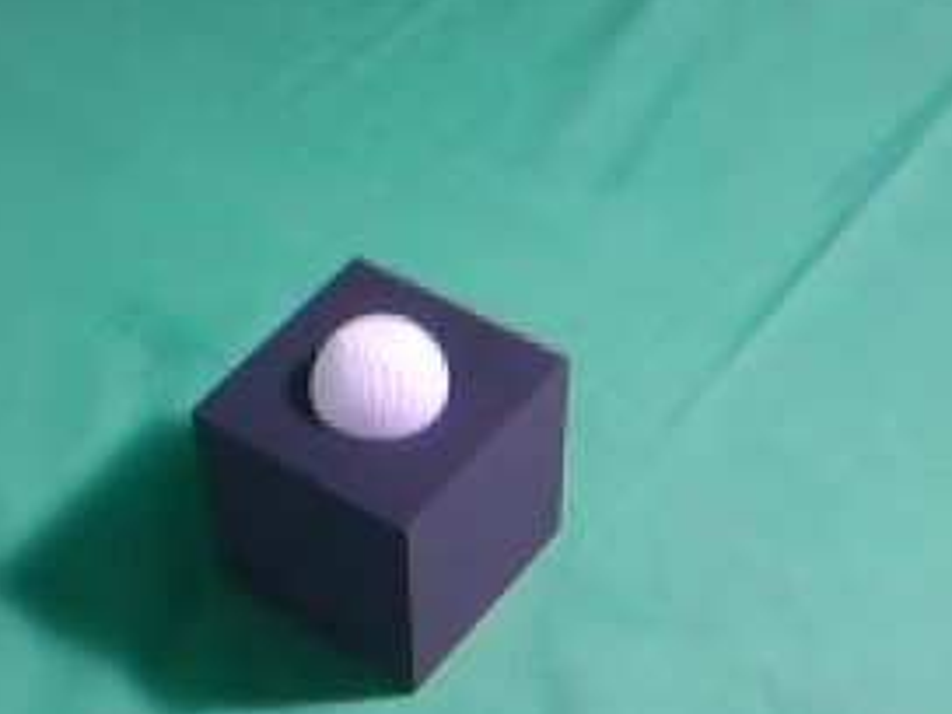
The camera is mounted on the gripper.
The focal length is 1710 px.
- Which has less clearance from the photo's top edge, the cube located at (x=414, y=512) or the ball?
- the ball
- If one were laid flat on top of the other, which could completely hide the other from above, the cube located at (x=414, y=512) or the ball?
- the cube
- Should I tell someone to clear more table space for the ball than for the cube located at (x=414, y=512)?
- no
